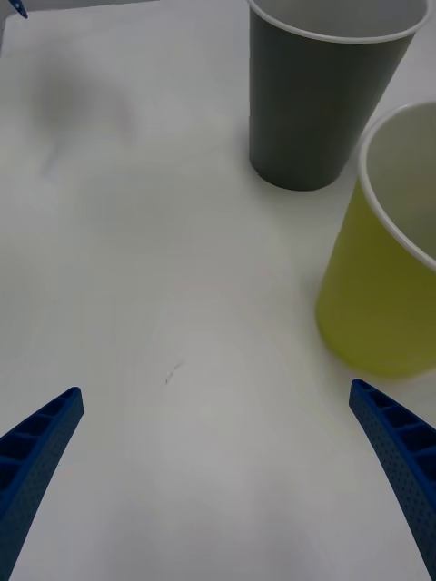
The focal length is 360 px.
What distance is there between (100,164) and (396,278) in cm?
48.3

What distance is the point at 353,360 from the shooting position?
1.325 feet

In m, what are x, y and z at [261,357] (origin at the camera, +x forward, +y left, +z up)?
(0.419, -0.055, -0.075)

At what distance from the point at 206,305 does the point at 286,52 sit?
29.5 centimetres

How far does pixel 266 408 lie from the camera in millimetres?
391

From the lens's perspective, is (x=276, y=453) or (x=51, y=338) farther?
(x=51, y=338)

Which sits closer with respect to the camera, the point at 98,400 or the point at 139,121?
the point at 98,400

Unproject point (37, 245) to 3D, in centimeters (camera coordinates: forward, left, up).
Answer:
(48.5, 24.1, 6.5)

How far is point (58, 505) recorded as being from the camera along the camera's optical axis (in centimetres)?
34.0

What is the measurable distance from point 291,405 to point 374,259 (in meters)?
0.20

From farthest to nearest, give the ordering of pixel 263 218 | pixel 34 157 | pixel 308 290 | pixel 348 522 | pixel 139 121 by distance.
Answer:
pixel 139 121, pixel 34 157, pixel 263 218, pixel 308 290, pixel 348 522

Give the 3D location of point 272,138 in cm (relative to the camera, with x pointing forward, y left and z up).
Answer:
(48.6, -8.0, 21.2)

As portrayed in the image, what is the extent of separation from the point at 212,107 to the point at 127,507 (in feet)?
2.06

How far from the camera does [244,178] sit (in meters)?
0.56

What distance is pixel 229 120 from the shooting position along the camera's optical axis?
62.7 centimetres

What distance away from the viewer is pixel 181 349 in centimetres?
42.2

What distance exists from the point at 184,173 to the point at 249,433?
15.47 inches

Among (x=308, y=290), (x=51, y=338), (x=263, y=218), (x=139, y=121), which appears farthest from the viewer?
(x=139, y=121)

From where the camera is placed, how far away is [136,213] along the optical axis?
0.52m

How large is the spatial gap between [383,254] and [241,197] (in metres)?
0.32

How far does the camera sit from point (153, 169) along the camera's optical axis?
567 millimetres

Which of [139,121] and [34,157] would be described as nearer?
[34,157]

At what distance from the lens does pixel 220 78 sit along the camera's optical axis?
0.69m
